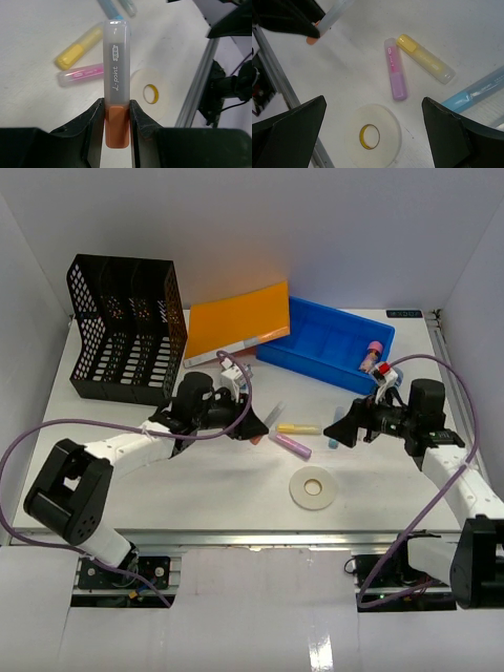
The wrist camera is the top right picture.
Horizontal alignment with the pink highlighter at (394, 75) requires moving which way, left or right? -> Right
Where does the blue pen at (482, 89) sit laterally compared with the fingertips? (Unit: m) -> Right: 0.137 m
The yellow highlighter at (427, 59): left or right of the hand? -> Right
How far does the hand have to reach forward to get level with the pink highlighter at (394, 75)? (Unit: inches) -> 4.2 in
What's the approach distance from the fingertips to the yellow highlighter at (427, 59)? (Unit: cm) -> 11.3 cm
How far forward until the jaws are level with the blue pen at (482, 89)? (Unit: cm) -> 4.8 cm
